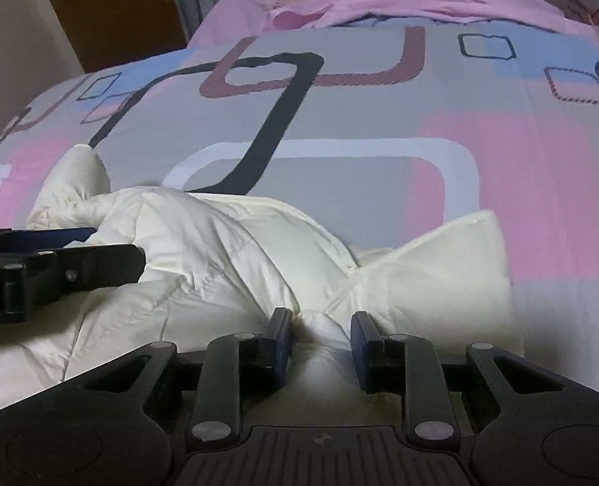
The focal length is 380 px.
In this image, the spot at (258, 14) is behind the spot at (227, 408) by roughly 28 inches.
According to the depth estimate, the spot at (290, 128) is 11 inches from the camera.
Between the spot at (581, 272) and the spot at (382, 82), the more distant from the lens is the spot at (382, 82).
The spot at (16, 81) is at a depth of 62 inches.
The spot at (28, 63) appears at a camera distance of 64 inches.
